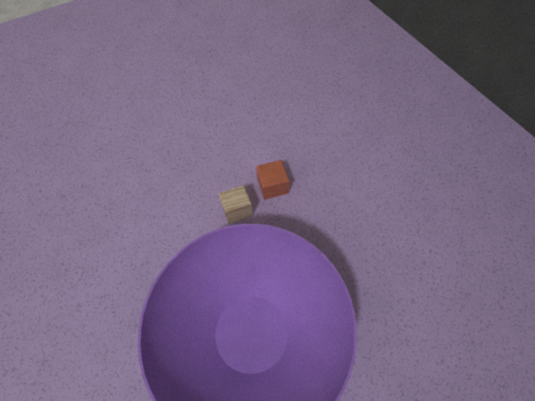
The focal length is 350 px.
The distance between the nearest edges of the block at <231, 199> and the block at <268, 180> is 1.8 cm.
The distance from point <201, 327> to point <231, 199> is 12.5 cm.
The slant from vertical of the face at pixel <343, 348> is 28 degrees.
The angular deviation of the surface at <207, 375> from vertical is 48 degrees.
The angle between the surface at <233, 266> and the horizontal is 46 degrees.
